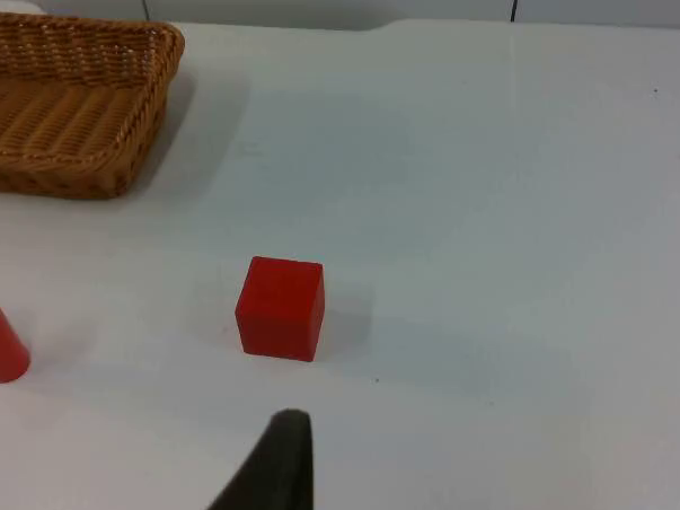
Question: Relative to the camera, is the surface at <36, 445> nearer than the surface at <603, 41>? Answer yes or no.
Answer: Yes.

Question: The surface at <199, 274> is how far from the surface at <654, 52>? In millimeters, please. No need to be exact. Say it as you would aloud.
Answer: Five hundred nine millimetres.

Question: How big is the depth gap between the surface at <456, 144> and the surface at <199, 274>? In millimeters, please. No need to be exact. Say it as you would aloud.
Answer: Ninety-six millimetres.

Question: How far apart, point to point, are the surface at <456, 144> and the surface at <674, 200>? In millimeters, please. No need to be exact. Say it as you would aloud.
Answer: One hundred eighty-two millimetres.

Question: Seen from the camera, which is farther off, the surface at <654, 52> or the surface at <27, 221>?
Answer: The surface at <654, 52>.

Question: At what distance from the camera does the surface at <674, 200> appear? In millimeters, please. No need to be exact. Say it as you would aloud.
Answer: Five hundred fifty-four millimetres.

